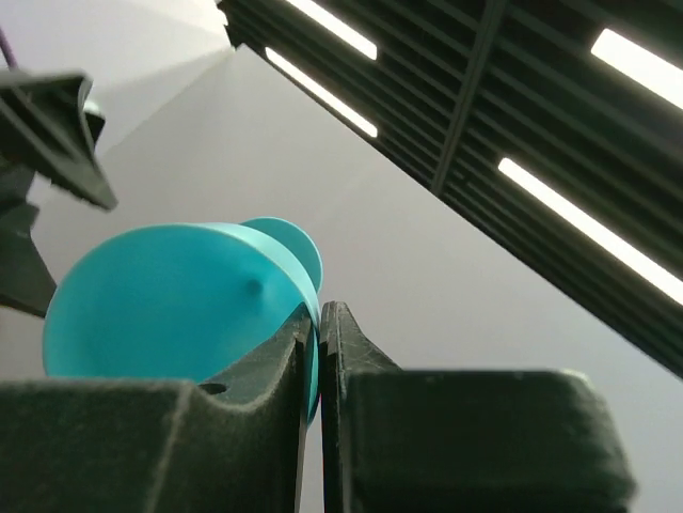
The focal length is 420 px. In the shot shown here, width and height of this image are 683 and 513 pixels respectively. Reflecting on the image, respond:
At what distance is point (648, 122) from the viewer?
1592 mm

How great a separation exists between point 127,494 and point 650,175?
2131 mm

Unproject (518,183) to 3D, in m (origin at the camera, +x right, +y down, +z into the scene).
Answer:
(1.004, -0.440, 2.387)

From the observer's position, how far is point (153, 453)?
0.030 metres

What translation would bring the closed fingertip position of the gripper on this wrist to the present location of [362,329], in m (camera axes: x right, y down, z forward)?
(0.040, 0.095, 0.531)

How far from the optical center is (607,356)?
0.643m

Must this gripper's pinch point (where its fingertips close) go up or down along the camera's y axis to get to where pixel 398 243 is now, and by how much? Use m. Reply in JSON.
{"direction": "up", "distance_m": 0.047}

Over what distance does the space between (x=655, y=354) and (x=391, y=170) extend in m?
2.731

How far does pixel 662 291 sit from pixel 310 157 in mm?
2275

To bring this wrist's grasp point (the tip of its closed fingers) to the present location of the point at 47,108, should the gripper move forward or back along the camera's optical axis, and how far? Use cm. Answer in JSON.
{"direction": "forward", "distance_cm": 9.6}

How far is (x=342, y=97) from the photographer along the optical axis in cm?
318.9

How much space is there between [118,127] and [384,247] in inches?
21.28

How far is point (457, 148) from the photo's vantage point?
2.549 meters

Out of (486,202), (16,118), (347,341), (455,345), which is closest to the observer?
(347,341)

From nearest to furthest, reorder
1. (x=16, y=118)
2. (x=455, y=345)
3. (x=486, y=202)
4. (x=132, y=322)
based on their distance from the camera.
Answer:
(x=132, y=322) → (x=16, y=118) → (x=455, y=345) → (x=486, y=202)

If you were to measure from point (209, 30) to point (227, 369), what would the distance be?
0.874 meters

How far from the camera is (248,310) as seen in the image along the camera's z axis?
13.2cm

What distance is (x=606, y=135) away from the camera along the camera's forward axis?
174.8cm

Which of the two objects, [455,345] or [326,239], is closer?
[455,345]

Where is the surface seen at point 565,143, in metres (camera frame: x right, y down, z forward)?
(1.022, -0.535, 1.910)

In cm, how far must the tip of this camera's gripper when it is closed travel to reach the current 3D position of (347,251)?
57.7

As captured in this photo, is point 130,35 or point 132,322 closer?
point 132,322

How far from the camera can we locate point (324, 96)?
333.5cm

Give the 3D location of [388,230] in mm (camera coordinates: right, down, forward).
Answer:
(82, -53, 735)

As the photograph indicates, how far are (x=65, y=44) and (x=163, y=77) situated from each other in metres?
0.180

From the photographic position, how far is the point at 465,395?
0.109 ft

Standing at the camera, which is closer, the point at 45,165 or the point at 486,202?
the point at 45,165
